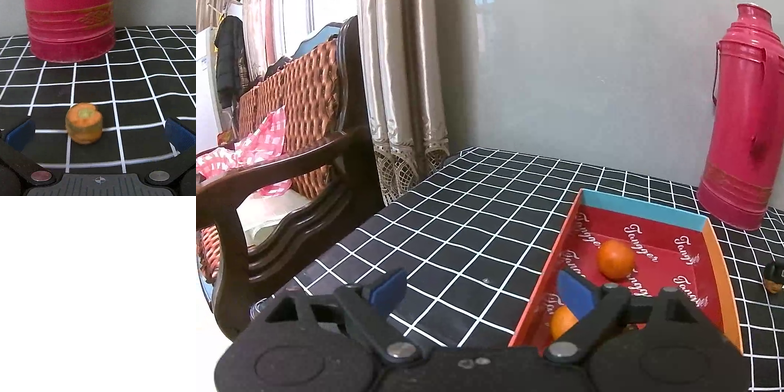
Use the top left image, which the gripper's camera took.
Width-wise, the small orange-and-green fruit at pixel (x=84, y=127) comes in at 1.3 inches.
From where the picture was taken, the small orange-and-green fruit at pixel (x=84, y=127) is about 6.4 inches away.
